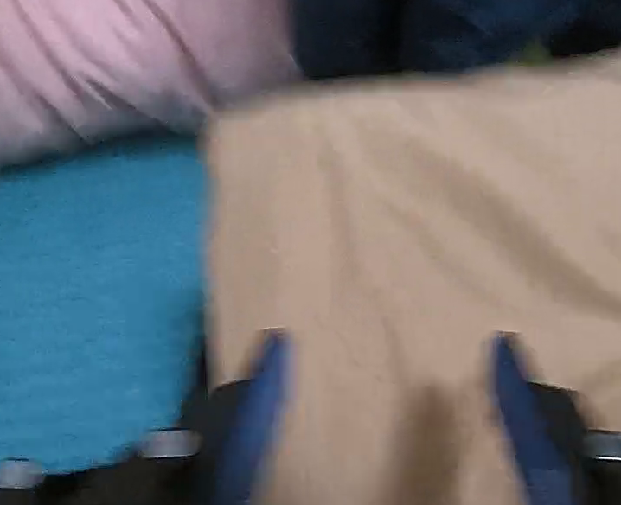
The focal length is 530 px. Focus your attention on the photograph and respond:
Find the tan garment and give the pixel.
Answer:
(518, 258)

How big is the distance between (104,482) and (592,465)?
7.8 cm

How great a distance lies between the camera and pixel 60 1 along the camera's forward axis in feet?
1.12

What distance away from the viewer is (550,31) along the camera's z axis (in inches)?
13.13

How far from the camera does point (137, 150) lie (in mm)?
467

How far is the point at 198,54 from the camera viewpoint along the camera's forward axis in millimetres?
372

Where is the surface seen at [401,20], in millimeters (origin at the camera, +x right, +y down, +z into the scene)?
(50, -135, 284)

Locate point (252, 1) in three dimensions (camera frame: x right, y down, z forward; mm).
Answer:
(-48, -184, 362)

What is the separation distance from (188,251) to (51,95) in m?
0.17

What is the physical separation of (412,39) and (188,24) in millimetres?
173

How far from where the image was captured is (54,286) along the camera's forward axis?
375 mm

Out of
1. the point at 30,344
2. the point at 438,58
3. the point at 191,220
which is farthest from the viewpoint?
the point at 191,220

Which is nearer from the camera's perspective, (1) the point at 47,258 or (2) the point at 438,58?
(2) the point at 438,58

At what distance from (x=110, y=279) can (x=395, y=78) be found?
25.0 cm

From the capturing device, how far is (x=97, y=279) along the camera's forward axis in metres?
0.38

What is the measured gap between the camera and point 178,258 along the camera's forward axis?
0.39m

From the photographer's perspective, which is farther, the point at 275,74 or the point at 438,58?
the point at 275,74

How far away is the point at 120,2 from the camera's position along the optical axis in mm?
349
